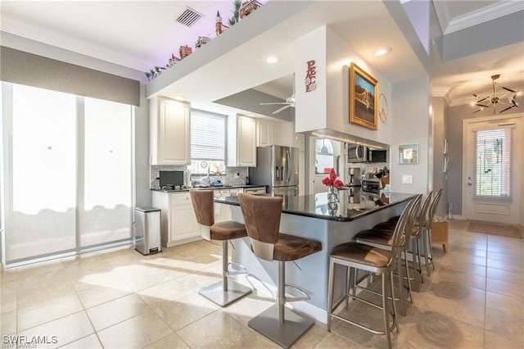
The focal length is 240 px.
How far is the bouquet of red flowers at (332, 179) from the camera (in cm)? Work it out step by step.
Endpoints: (330, 169), (342, 187)
True size ≈ 23.5 cm
Size in the image = √((342 - 330)² + (187 - 169)²) = 22 px
Depth = focal length × true size / size in the image = 240 × 23.5 / 22 = 256.4 cm
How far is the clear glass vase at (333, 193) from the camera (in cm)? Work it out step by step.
Endpoints: (332, 185), (332, 202)
True size ≈ 18.2 cm
Size in the image = 202 - 185 = 17 px
Depth = focal length × true size / size in the image = 240 × 18.2 / 17 = 256.9 cm
